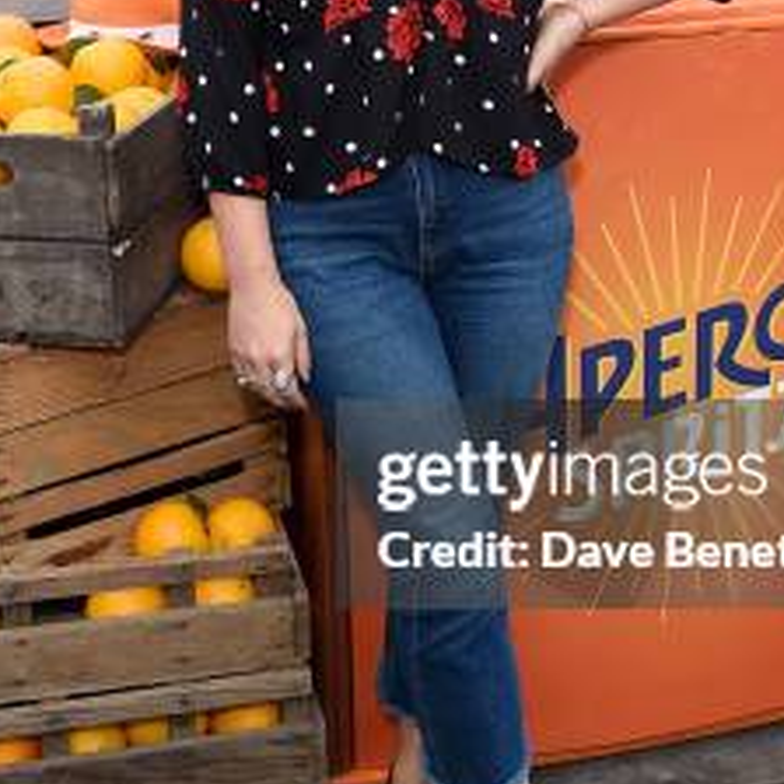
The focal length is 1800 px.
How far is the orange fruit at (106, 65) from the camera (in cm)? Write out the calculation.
Opposite edges: (68, 67), (152, 66)
Physical size ≈ 14.1 cm
Apparent size = sqrt((152 - 68)^2 + (67 - 66)^2) = 84 px
Depth = focal length * physical size / apparent size = 1800 * 14.1 / 84 = 302.1 cm
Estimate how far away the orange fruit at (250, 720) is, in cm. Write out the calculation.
Opposite edges: (208, 723), (282, 716)
Physical size ≈ 11.9 cm
Apparent size = sqrt((282 - 208)^2 + (723 - 716)^2) = 74 px
Depth = focal length * physical size / apparent size = 1800 * 11.9 / 74 = 289.5 cm
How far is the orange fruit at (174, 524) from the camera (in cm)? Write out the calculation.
Opposite edges: (130, 535), (208, 535)
Physical size ≈ 12.9 cm
Apparent size = 208 - 130 = 78 px
Depth = focal length * physical size / apparent size = 1800 * 12.9 / 78 = 297.7 cm
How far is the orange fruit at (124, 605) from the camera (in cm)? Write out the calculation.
Opposite edges: (84, 608), (165, 597)
Physical size ≈ 13.1 cm
Apparent size = sqrt((165 - 84)^2 + (608 - 597)^2) = 82 px
Depth = focal length * physical size / apparent size = 1800 * 13.1 / 82 = 287.6 cm
